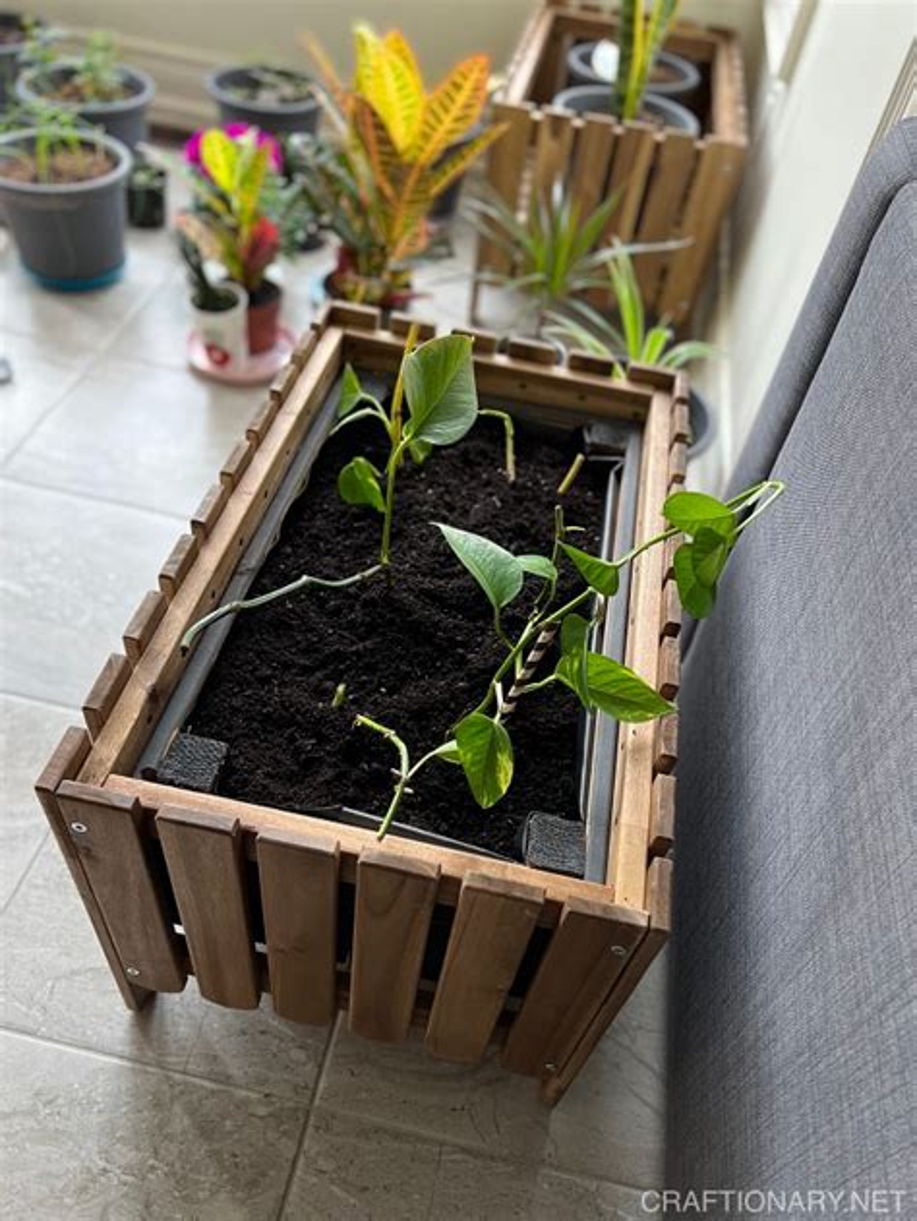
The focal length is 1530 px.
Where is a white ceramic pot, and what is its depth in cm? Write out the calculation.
Location: (225, 329)
Endpoints: (223, 368), (225, 281)
Size in the image = sqrt((225 - 223)^2 + (368 - 281)^2) = 87 px
True size: about 13.7 cm
Distance from the camera = focal length * true size / size in the image = 1530 * 13.7 / 87 = 240.9 cm
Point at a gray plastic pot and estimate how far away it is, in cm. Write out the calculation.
Location: (649, 107)
Endpoints: (558, 93), (699, 122)
Size in the image = sqrt((699 - 558)^2 + (122 - 93)^2) = 144 px
True size: about 25.2 cm
Distance from the camera = focal length * true size / size in the image = 1530 * 25.2 / 144 = 267.8 cm
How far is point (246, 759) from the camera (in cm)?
143.1
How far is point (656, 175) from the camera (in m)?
2.492
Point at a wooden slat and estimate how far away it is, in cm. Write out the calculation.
Location: (645, 666)
Endpoints: (629, 906), (660, 391)
Size in the image = sqrt((660 - 629)^2 + (906 - 391)^2) = 516 px
True size: about 47.8 cm
Distance from the camera = focal length * true size / size in the image = 1530 * 47.8 / 516 = 141.7 cm
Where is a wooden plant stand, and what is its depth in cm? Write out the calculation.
Location: (339, 875)
Endpoints: (327, 1020), (478, 335)
Size in the image = sqrt((478 - 327)^2 + (1020 - 335)^2) = 701 px
True size: about 64.0 cm
Distance from the camera = focal length * true size / size in the image = 1530 * 64.0 / 701 = 139.7 cm
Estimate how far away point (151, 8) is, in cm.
319.5
